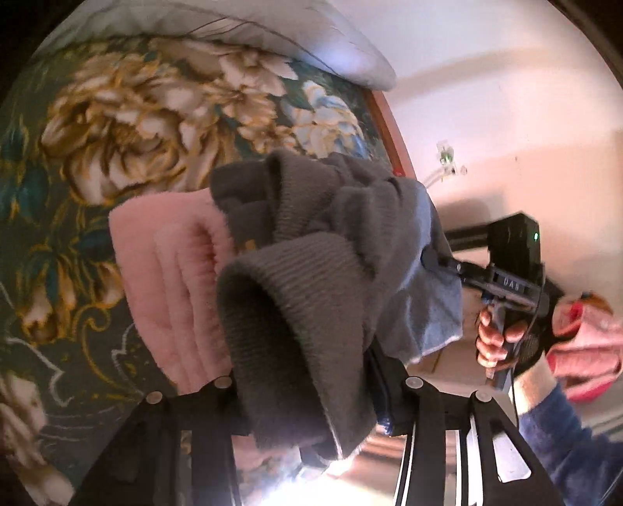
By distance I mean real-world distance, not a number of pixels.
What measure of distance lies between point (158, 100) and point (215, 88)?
0.077 m

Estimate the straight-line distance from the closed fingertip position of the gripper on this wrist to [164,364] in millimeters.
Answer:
108

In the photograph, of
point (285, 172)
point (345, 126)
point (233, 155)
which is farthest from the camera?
point (345, 126)

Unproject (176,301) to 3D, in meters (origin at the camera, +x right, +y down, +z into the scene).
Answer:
(-0.082, 0.018, 0.125)

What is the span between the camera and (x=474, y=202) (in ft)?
2.026

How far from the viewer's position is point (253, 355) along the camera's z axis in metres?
0.083

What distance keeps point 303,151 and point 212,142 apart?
13.5 cm

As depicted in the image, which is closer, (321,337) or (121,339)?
(321,337)

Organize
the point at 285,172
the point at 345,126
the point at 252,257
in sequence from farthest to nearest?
the point at 345,126 → the point at 285,172 → the point at 252,257

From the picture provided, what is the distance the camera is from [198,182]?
197 mm

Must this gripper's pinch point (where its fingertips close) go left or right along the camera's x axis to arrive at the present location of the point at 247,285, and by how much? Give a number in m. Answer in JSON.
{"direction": "left", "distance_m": 0.023}

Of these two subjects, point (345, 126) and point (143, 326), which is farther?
point (345, 126)

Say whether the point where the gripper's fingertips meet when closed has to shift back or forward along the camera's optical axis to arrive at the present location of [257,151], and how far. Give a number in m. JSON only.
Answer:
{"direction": "forward", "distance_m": 0.118}

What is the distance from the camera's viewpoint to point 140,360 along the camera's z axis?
0.145 meters

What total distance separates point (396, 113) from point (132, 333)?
783 millimetres

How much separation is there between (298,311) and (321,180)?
8.5 centimetres

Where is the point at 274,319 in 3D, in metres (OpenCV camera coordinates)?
(-0.015, 0.018, 0.087)

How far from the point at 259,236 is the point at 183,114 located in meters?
0.187

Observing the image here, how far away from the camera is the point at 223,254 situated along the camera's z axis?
0.400 ft

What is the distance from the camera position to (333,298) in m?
0.087

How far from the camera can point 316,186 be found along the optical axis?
126 mm

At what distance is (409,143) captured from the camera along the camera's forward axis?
62.1 cm

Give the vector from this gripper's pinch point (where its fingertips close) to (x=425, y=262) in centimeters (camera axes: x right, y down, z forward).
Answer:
(8.9, -4.1, 4.5)

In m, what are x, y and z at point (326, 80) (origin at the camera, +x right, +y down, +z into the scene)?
(0.025, -0.374, 0.362)

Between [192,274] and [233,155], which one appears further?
[233,155]

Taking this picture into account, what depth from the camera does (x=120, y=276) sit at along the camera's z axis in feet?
0.461
